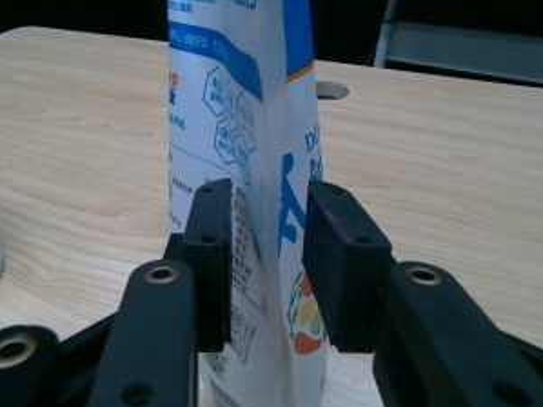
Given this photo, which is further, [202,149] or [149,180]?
[149,180]

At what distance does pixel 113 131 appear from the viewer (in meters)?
0.358

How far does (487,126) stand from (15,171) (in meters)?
0.410

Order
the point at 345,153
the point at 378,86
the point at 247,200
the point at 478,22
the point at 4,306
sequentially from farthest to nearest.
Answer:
the point at 478,22 > the point at 378,86 > the point at 345,153 > the point at 4,306 > the point at 247,200

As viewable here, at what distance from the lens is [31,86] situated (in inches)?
17.27

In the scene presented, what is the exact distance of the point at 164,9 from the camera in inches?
53.71

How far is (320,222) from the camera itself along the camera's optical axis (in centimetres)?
9.0

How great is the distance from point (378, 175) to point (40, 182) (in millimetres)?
263

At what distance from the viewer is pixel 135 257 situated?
0.239 m

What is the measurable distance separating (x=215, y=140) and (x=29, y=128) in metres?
0.336

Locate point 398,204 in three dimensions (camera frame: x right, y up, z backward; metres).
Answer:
(0.087, -0.001, -0.283)

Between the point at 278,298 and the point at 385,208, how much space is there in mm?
187

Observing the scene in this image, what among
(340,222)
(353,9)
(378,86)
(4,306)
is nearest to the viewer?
(340,222)

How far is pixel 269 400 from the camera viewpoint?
0.131 meters

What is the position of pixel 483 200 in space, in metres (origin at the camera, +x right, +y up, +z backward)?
(0.147, 0.002, -0.288)

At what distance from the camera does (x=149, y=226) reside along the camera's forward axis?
0.853ft

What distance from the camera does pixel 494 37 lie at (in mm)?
1374

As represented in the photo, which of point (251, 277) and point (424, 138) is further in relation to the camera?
point (424, 138)

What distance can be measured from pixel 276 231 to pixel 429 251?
0.579 feet

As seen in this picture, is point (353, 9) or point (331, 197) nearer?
point (331, 197)

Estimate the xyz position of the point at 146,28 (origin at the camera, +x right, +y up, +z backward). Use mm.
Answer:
(-458, 641, -1397)

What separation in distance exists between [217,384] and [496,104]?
38.8cm

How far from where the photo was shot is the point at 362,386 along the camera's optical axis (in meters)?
0.183
